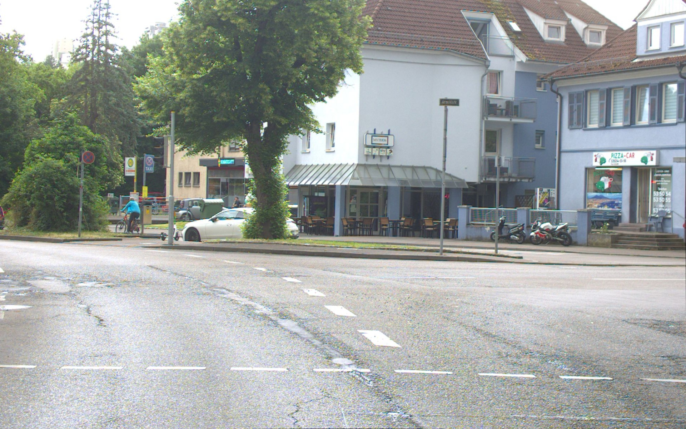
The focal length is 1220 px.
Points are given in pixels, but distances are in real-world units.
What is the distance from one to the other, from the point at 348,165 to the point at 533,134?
9.68 meters

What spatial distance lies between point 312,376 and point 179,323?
4202mm

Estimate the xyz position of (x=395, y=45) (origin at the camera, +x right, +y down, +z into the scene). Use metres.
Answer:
(2.51, -7.49, 56.28)

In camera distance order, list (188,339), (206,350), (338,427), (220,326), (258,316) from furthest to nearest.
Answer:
(258,316) > (220,326) > (188,339) > (206,350) > (338,427)

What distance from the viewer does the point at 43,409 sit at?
330 inches

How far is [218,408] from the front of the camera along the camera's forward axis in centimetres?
857

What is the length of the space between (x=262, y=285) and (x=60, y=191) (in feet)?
79.6

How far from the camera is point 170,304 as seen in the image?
54.3 ft

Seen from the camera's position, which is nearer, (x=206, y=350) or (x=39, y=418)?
(x=39, y=418)

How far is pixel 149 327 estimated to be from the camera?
13.7 meters

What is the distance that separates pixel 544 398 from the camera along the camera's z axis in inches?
369

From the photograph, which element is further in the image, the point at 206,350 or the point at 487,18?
the point at 487,18

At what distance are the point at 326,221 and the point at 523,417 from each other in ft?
168

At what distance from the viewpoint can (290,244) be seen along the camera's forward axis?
36.0 m

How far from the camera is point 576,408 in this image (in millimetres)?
9048

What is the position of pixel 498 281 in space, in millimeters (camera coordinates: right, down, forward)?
(3103, 1398, 24119)

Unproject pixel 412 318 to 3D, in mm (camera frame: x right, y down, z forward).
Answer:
(901, 1359, 15419)

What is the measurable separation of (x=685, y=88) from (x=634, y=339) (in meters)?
36.4

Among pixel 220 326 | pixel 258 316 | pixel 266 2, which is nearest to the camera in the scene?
pixel 220 326

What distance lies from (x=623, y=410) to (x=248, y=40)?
93.2ft

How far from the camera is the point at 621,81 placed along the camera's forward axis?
170ft

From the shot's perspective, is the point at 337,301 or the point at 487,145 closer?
the point at 337,301

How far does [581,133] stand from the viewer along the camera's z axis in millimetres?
54095
